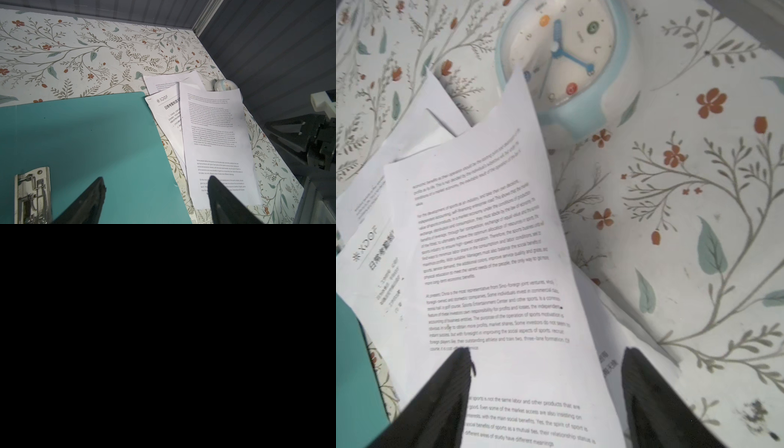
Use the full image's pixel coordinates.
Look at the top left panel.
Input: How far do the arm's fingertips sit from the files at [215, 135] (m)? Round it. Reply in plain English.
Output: Straight-line range from the fingertips to the files at [215, 135]: 0.32 metres.
